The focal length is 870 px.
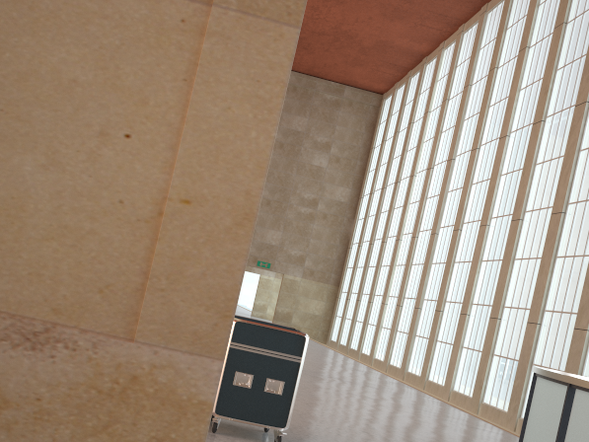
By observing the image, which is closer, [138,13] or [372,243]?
[138,13]

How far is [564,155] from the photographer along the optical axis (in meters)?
27.8

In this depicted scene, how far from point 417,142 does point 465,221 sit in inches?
467

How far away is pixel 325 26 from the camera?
49494mm

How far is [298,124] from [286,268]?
9.89 metres

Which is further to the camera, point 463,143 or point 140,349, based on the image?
point 463,143

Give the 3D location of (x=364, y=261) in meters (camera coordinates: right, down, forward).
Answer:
(4.37, 2.57, 54.42)

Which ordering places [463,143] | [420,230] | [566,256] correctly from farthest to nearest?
[420,230] → [463,143] → [566,256]

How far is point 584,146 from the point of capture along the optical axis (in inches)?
1057

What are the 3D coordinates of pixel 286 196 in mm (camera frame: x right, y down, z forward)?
(-538, -1626, 59882)

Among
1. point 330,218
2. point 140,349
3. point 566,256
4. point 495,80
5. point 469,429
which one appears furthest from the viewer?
point 330,218

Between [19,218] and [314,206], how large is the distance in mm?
55063

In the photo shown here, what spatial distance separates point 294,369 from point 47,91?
694 centimetres

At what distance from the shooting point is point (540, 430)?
11.2 meters

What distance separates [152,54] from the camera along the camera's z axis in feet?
17.4

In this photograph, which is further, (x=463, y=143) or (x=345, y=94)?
(x=345, y=94)

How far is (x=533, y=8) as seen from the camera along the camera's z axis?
34330mm

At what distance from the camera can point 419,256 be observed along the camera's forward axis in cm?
4216

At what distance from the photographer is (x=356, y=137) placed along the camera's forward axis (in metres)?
60.8

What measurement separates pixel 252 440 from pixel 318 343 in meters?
37.3

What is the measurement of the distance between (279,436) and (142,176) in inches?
271

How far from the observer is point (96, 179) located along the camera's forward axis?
520 centimetres

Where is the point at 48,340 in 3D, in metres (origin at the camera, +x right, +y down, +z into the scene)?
(-1.44, 0.70, 5.07)
